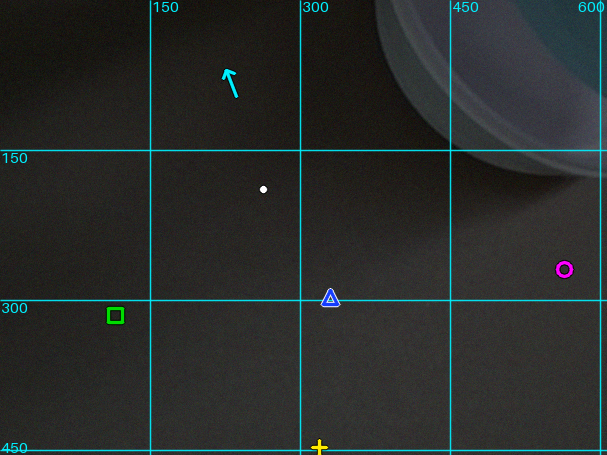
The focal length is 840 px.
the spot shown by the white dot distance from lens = 24 cm
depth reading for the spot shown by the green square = 22 cm
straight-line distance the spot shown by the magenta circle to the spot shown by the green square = 13 cm
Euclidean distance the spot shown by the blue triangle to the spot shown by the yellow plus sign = 4 cm
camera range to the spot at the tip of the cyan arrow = 24 cm
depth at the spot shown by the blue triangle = 23 cm
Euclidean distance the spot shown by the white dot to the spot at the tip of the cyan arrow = 4 cm
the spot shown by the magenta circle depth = 25 cm
